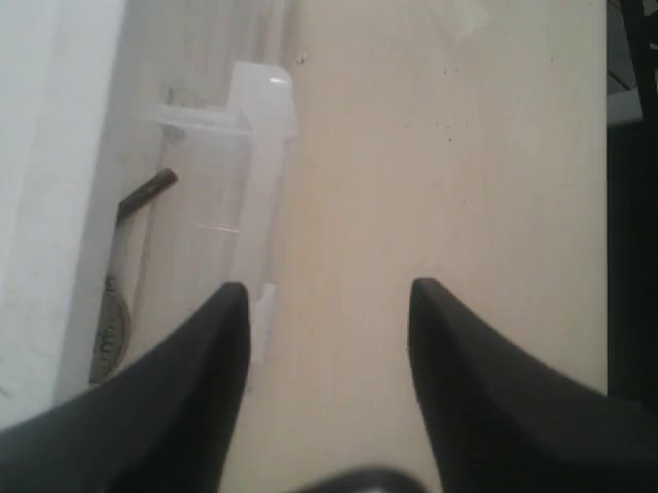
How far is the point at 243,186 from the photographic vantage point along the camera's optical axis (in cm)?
37.6

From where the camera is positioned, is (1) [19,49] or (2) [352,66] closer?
(1) [19,49]

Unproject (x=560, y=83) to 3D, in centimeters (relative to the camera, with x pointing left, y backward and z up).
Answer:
(-17.1, -37.5, 10.3)

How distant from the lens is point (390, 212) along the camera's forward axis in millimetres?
368

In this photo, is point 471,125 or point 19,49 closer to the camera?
point 19,49

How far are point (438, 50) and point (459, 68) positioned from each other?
0.021 meters

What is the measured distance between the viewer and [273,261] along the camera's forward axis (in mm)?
368

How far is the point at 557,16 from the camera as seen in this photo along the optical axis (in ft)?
1.258

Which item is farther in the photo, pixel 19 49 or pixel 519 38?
pixel 519 38

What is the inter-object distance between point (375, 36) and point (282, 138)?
107 millimetres

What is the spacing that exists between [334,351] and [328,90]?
0.633ft

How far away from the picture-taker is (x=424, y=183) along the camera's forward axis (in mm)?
370

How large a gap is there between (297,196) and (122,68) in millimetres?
217

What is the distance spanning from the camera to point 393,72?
384mm

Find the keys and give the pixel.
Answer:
[107,332]

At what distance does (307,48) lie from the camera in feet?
1.282

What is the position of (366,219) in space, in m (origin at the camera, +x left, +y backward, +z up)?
(-0.029, -0.368, 0.003)

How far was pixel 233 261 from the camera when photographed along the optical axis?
1.212ft
